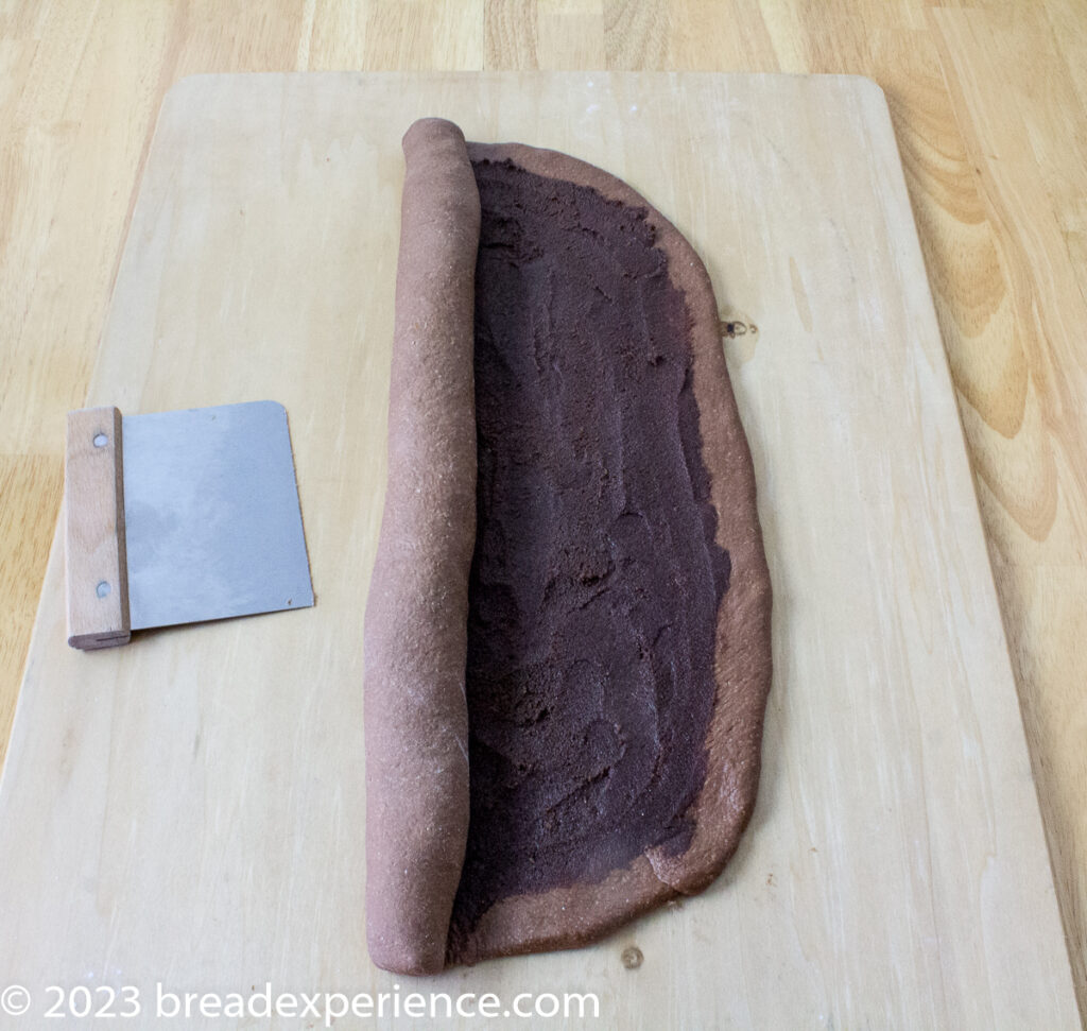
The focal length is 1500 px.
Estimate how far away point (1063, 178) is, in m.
0.95
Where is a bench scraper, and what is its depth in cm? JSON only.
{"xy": [179, 519], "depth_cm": 77.2}
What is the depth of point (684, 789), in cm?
70.8
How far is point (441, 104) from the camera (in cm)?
92.3
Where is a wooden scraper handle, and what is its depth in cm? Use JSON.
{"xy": [95, 530], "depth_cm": 76.3}
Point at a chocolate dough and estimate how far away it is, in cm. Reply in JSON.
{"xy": [582, 577], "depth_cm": 75.0}
